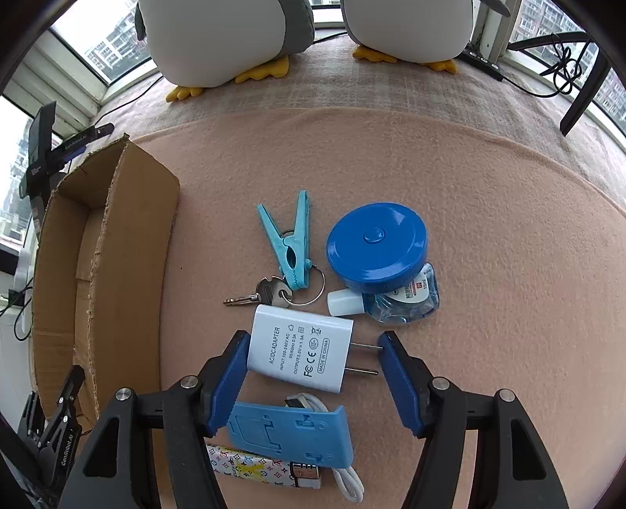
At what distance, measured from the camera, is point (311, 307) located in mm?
128

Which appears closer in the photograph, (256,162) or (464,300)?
(464,300)

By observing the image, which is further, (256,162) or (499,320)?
(256,162)

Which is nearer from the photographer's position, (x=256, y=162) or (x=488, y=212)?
(x=488, y=212)

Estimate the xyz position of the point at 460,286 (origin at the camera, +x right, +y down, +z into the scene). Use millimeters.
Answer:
(81, 8, 117)

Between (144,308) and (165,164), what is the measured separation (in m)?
0.130

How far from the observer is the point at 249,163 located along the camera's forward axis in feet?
0.498

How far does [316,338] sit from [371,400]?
5.1 centimetres

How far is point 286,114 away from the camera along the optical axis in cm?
15.6

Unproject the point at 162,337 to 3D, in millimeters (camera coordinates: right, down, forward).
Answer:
(-105, 46, 140)

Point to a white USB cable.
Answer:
[344, 482]

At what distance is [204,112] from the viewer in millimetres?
178

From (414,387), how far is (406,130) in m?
0.156

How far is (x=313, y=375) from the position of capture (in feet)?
0.329

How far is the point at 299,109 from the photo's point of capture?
0.155 m

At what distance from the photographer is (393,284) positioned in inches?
3.95

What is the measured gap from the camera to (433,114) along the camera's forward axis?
140 mm

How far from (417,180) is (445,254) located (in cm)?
4.8

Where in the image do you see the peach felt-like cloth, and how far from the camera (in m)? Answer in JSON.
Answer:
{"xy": [450, 196], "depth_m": 0.126}
